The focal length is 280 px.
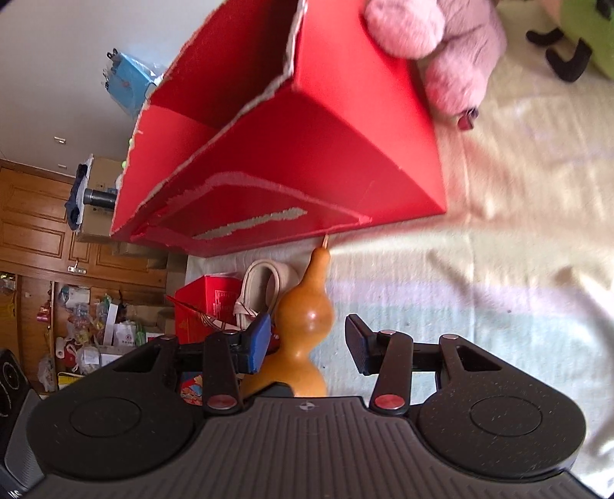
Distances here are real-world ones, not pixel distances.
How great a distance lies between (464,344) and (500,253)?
0.258ft

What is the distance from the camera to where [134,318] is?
1.861m

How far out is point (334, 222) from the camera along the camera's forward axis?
0.180m

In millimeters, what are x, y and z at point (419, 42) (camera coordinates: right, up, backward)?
(52, 96, -102)

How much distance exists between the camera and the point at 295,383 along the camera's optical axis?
0.158 metres

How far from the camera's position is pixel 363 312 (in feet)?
0.603

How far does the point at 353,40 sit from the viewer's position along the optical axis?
9.5cm

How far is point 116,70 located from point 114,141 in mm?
648

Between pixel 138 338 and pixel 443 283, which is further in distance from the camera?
pixel 138 338

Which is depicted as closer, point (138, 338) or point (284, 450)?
point (284, 450)

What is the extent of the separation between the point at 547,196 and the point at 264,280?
7.94 inches

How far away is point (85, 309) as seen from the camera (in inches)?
75.16

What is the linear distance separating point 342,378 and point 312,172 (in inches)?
5.64

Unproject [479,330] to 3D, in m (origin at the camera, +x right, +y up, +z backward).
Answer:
(0.092, -0.044, -0.131)

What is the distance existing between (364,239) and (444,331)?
0.082 meters

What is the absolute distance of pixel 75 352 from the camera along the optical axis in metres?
1.304

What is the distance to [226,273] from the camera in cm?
30.3

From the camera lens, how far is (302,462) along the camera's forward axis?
0.038 meters

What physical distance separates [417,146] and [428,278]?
0.248ft

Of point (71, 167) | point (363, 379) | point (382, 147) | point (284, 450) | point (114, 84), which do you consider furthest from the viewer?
point (71, 167)

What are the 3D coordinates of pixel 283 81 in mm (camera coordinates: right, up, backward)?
(-7, 45, -68)

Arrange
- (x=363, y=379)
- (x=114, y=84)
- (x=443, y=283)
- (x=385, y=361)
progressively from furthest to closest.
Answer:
(x=114, y=84), (x=363, y=379), (x=443, y=283), (x=385, y=361)

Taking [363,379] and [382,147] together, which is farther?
[363,379]
